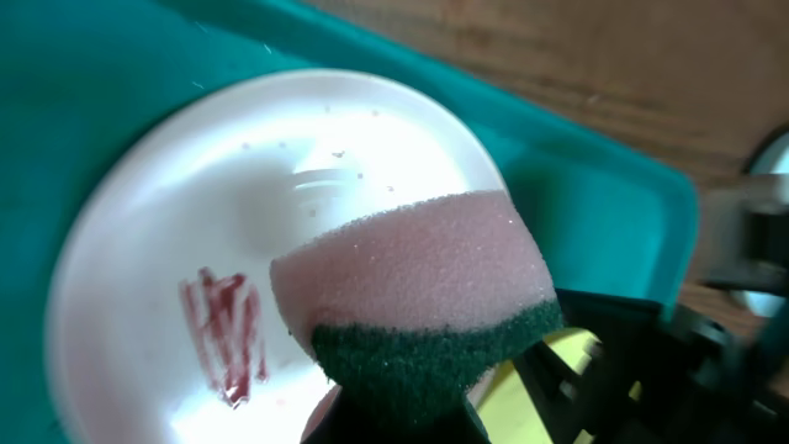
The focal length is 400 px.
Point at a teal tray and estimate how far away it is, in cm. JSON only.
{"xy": [111, 61], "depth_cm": 13.9}
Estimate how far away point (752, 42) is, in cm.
32.5
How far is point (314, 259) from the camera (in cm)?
7.3
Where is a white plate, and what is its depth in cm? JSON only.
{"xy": [316, 147], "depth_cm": 17.7}
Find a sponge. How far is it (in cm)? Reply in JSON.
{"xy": [414, 294], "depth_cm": 6.7}
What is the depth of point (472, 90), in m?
0.20
